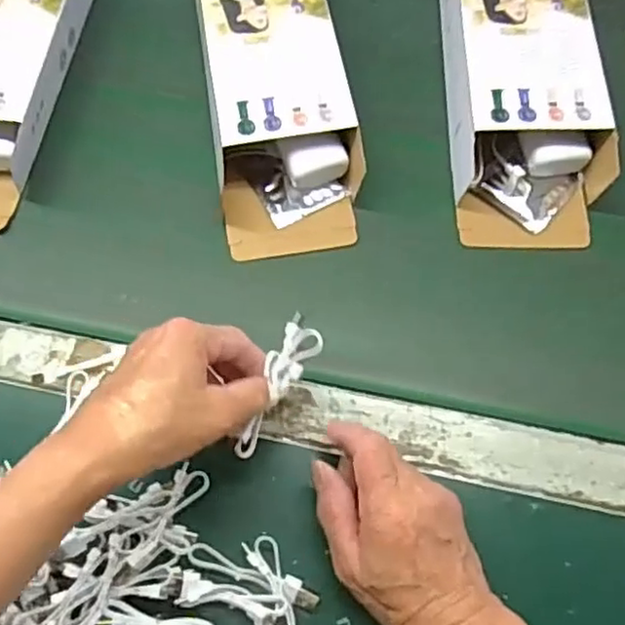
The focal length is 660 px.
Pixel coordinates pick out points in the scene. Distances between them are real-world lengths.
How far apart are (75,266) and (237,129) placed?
166mm

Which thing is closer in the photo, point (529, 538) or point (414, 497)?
point (414, 497)

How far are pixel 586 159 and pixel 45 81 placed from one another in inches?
16.17

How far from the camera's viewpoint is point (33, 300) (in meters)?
0.487

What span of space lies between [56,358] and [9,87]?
0.667 ft

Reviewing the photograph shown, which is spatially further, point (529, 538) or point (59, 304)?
point (59, 304)

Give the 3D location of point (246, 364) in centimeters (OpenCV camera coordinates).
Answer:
(-3.9, 3.0, 38.4)

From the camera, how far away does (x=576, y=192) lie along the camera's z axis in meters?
0.500

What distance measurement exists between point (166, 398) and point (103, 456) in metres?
0.040

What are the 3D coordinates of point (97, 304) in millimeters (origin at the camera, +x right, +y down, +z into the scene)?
(-168, -6, 508)

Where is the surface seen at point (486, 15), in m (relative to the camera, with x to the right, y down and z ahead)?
(0.130, -0.224, 0.503)

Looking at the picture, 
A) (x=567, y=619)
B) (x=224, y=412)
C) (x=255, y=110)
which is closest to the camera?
(x=224, y=412)

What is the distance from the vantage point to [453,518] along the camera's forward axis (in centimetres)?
36.4

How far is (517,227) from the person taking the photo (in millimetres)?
490

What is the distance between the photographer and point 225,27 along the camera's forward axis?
0.497 metres

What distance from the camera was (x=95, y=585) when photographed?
37.5cm

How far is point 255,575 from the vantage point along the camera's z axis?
1.253 ft

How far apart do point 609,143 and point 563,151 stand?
0.100 feet

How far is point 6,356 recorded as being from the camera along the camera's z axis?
445 mm

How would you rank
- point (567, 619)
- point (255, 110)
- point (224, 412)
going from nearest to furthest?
point (224, 412) < point (567, 619) < point (255, 110)

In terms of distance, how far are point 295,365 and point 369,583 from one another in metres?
0.126

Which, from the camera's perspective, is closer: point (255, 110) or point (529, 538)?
point (529, 538)

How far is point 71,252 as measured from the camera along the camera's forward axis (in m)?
0.506
